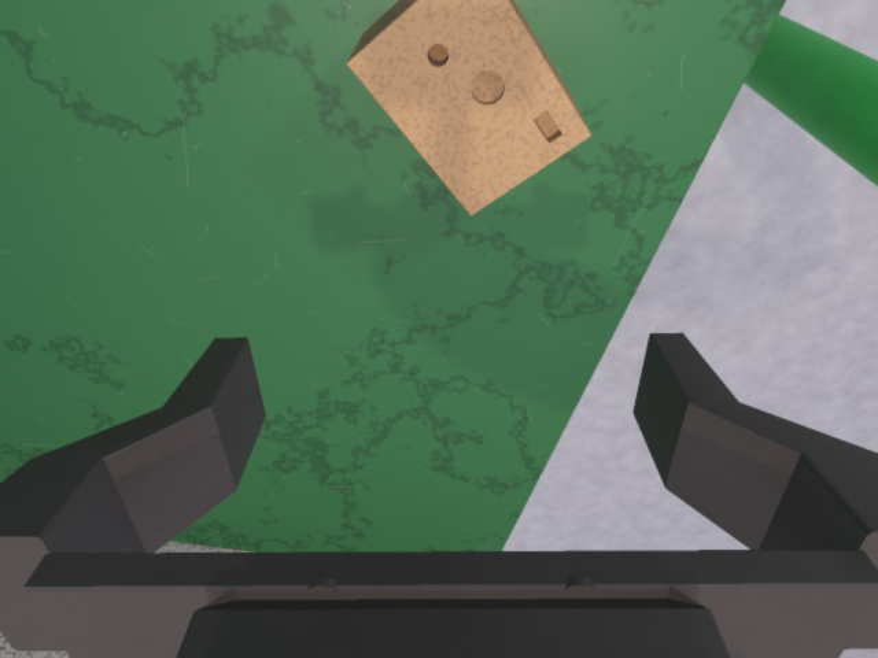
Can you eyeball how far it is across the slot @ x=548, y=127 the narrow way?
0.3 in
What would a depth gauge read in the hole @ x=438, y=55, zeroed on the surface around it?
0.4 in
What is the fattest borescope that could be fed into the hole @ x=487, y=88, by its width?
0.6 in
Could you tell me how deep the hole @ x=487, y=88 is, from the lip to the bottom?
0.2 in
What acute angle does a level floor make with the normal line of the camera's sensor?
51 deg
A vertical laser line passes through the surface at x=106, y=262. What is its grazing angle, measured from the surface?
90 deg
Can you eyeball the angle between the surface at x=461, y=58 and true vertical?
90 deg
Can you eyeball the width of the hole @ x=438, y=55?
0.4 in
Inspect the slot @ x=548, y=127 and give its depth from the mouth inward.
0.3 in
